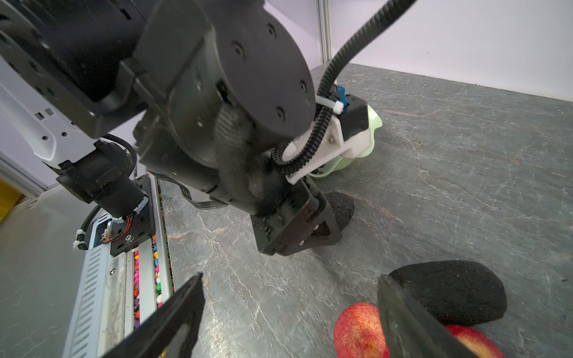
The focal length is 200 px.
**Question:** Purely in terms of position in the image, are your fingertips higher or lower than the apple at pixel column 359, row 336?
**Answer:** Higher.

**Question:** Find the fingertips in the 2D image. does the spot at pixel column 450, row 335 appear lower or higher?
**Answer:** Lower.

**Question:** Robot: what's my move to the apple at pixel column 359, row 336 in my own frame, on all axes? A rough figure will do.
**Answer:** Right 6 centimetres; down 10 centimetres; forward 3 centimetres.

